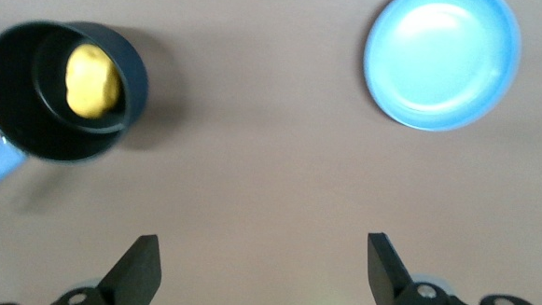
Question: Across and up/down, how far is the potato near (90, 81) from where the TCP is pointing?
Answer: The alignment correction needed for the potato near (90, 81) in the gripper's own frame is 0.230 m left and 0.060 m up.

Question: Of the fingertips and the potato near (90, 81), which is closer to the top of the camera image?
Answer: The potato near (90, 81) is nearer the top of the camera image than the fingertips.

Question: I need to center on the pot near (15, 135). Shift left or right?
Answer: For alignment with the pot near (15, 135), the direction of travel is left.

